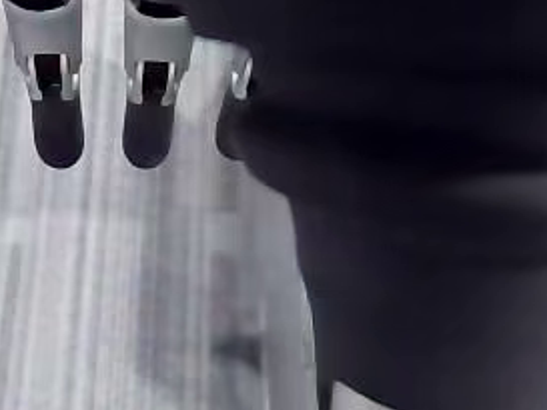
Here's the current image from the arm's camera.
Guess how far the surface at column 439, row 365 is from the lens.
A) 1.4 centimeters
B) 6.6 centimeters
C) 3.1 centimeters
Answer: B) 6.6 centimeters
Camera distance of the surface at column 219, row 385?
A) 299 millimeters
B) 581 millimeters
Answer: B) 581 millimeters
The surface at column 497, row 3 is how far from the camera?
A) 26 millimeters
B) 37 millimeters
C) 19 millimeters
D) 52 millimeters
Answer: D) 52 millimeters
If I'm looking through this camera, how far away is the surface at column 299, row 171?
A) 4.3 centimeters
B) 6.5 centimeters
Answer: B) 6.5 centimeters
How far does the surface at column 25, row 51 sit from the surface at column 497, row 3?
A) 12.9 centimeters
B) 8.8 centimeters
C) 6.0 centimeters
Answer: A) 12.9 centimeters
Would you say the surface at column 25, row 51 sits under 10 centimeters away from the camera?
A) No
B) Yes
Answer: A) No
